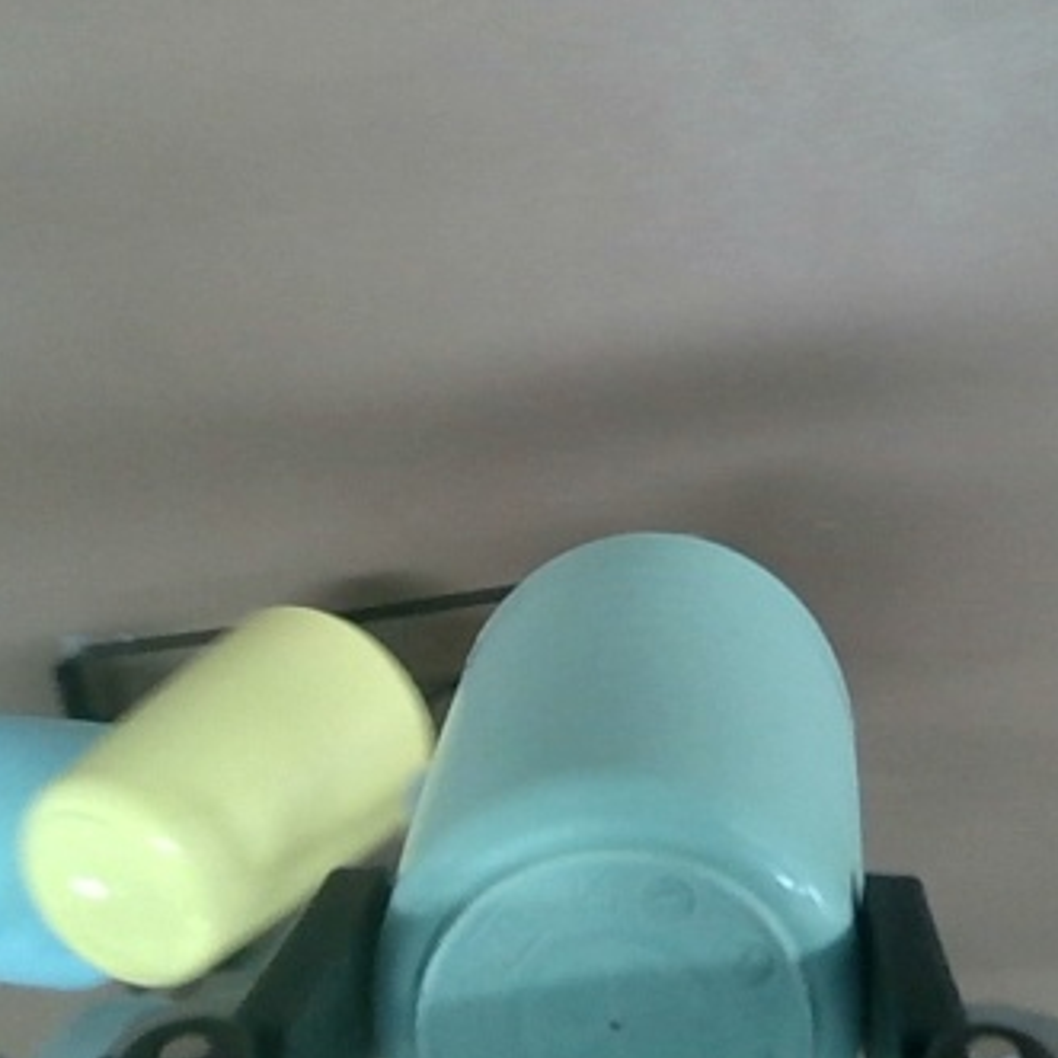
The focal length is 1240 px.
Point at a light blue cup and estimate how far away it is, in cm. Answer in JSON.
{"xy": [618, 950], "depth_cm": 14.1}
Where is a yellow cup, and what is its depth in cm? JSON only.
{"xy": [270, 765], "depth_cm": 30.1}
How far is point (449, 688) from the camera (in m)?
0.43
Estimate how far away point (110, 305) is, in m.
0.42
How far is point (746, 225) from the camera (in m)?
0.40
